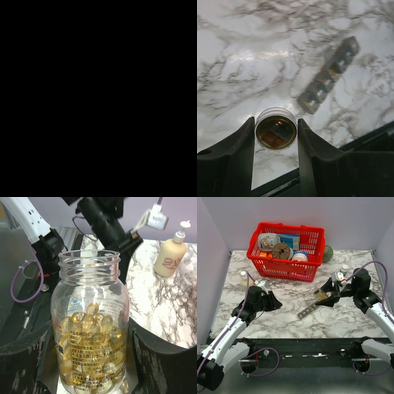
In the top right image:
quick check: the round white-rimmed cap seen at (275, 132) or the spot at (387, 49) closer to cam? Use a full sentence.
Looking at the round white-rimmed cap seen at (275, 132) and the spot at (387, 49), the camera sits closer to the round white-rimmed cap seen at (275, 132).
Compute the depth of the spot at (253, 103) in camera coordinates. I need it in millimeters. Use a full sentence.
From the viewpoint of this photo, the spot at (253, 103) is 264 millimeters away.
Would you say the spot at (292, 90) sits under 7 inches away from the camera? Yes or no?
No.
